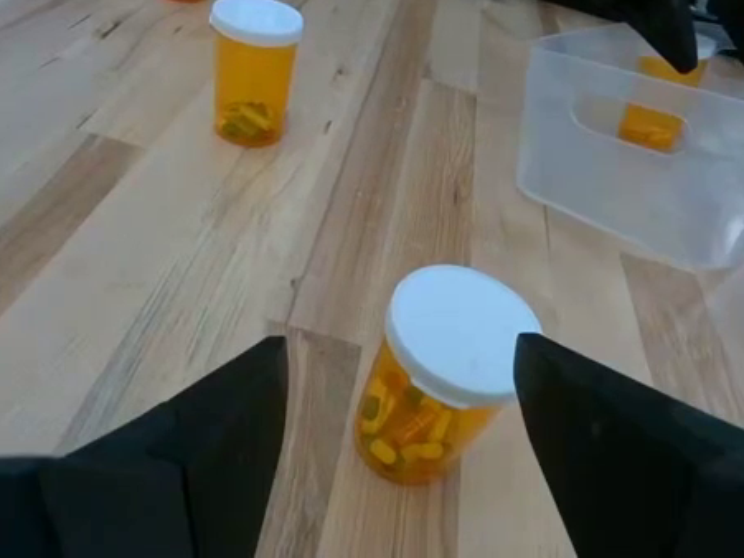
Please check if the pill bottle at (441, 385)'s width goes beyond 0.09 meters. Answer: No
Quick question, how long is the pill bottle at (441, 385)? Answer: The longest measurement of the pill bottle at (441, 385) is around 0.077 meters.
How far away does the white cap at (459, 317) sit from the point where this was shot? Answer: As far as I can tell, the white cap at (459, 317) is 0.155 meters from the camera.
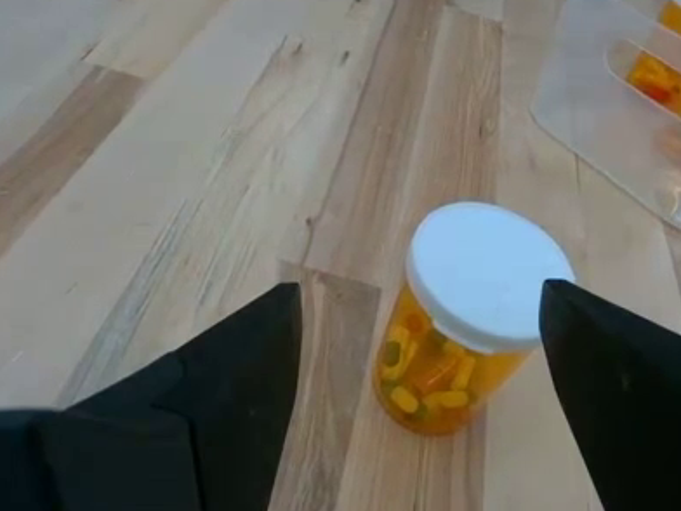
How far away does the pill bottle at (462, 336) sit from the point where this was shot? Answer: As far as I can tell, the pill bottle at (462, 336) is 0.143 meters from the camera.
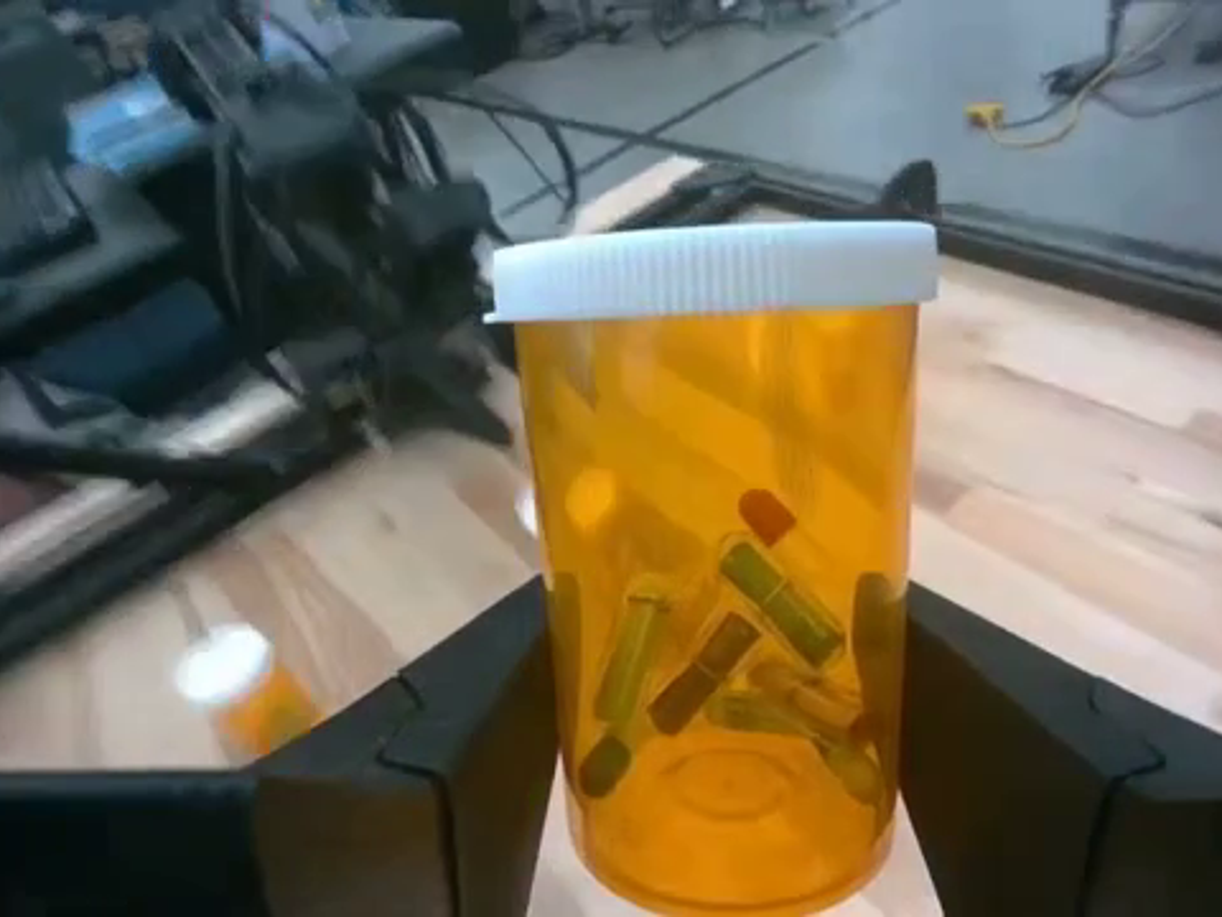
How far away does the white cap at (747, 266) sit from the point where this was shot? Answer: As far as I can tell, the white cap at (747, 266) is 0.072 meters from the camera.
